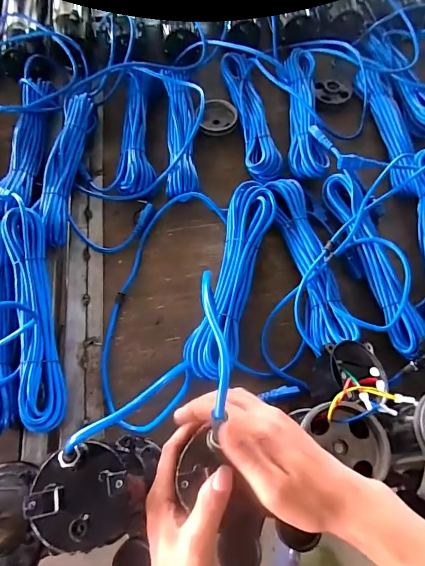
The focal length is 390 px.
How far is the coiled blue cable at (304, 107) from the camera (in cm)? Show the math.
Edges: (293, 50), (312, 178)
Physical span ≈ 26.6 cm
Apparent span = √((312 − 293)² + (178 − 50)²) = 129 px
Depth = focal length × physical span / apparent span = 390 × 26.6 / 129 = 80.4 cm
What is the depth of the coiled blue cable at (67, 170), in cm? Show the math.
Edges: (82, 94), (48, 244)
Physical span ≈ 29.7 cm
Apparent span = √((82 − 48)² + (244 − 94)²) = 154 px
Depth = focal length × physical span / apparent span = 390 × 29.7 / 154 = 75.2 cm
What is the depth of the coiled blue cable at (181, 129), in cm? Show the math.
Edges: (179, 75), (181, 194)
Physical span ≈ 24.3 cm
Apparent span = √((181 − 179)² + (194 − 75)²) = 119 px
Depth = focal length × physical span / apparent span = 390 × 24.3 / 119 = 79.6 cm
